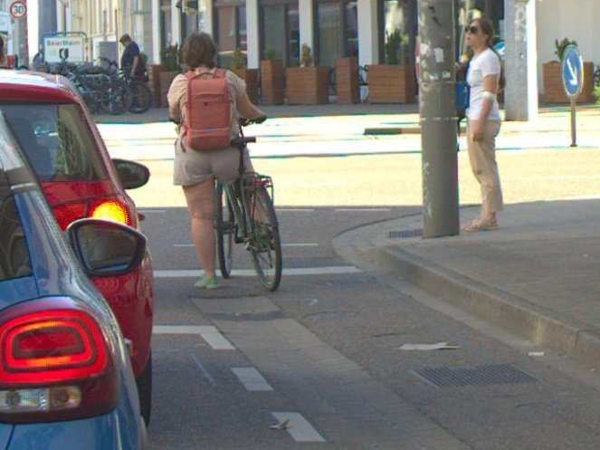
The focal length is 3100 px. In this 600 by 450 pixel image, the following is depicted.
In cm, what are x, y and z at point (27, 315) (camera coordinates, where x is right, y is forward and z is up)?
(-51, 580, -17)

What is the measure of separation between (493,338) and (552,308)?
372mm

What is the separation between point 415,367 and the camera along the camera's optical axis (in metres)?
15.4

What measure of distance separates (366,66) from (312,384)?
5243cm

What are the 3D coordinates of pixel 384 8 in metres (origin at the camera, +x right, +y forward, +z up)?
(1.91, 70.54, 4.88)

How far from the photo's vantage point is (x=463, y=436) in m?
12.6

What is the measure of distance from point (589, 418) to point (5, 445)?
7445 mm

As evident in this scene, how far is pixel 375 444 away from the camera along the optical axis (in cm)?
1254

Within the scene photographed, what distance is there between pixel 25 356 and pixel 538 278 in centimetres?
1314

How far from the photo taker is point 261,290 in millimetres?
20378

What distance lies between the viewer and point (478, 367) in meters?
15.2

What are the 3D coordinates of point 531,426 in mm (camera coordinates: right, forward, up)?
(940, 12729, -812)

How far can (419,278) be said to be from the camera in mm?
20797

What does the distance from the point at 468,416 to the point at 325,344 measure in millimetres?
3723

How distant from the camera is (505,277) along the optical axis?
1891 centimetres

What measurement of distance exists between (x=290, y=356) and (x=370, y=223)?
10192 mm

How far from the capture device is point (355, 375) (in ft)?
50.4

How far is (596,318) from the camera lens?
16.1 meters
